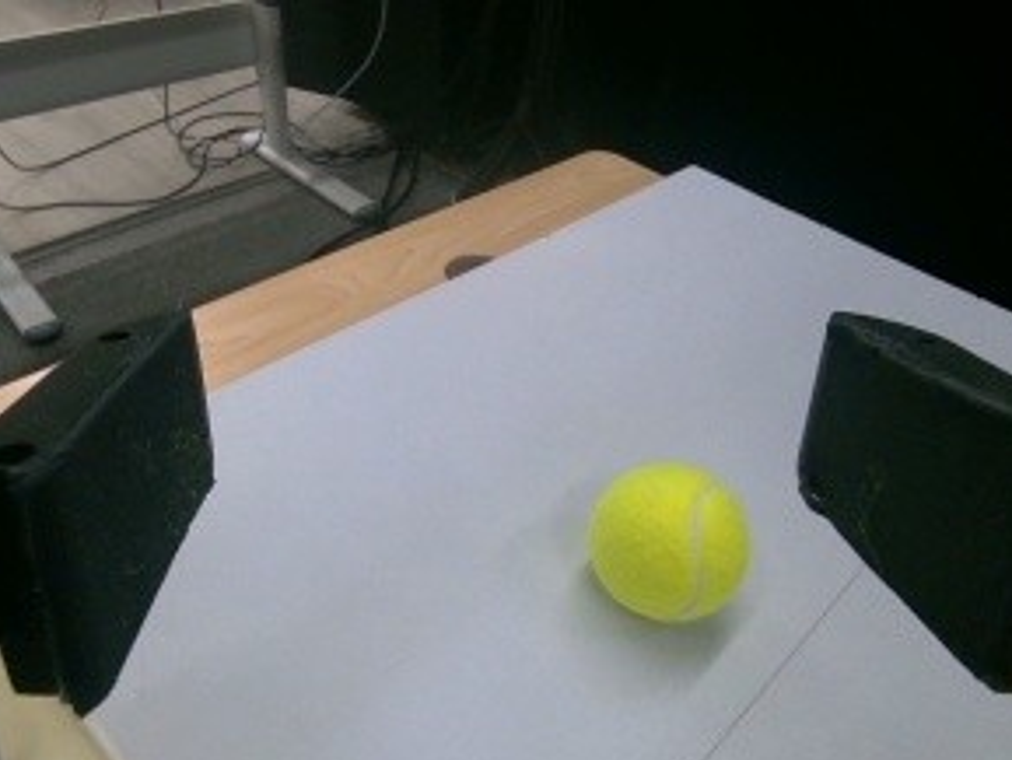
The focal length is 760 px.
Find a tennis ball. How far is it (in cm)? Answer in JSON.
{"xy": [667, 530], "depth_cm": 29.6}
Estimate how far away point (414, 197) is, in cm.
195.5
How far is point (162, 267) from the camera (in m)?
1.652
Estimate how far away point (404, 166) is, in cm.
208.2
